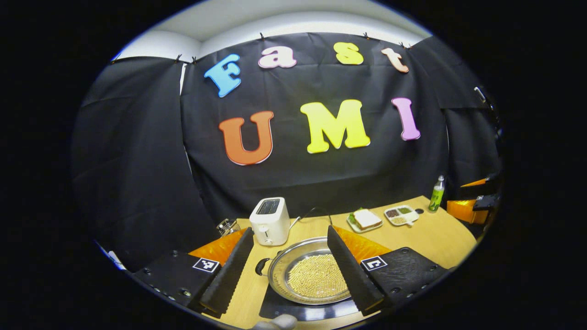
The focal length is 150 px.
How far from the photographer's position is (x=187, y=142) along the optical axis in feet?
2.340

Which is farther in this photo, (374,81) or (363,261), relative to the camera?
(374,81)

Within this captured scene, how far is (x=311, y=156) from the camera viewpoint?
72.7cm

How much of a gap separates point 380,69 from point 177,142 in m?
1.310

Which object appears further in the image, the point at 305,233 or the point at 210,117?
the point at 210,117

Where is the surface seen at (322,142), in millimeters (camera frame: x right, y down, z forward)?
(149, -136, 717)

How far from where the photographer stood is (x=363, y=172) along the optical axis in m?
0.717

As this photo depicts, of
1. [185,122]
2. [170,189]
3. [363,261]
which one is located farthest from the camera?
[185,122]

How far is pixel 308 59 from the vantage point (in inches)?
24.76

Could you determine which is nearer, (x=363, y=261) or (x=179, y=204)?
(x=363, y=261)

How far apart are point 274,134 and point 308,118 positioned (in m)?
0.196

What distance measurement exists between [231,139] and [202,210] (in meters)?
0.520

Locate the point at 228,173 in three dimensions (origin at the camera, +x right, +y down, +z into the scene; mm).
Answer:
(-356, 40, 756)

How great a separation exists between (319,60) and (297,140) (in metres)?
0.578

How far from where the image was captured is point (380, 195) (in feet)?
2.416

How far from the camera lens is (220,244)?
0.098 metres

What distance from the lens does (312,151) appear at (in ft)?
2.383

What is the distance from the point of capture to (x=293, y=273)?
0.303 metres

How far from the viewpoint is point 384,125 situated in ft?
2.165

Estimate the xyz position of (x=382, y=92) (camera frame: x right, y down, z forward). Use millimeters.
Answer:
(523, -490, 627)

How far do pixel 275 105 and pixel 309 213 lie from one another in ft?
2.190

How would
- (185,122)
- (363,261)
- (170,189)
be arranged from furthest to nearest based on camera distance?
(185,122), (170,189), (363,261)

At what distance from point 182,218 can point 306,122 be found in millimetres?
901
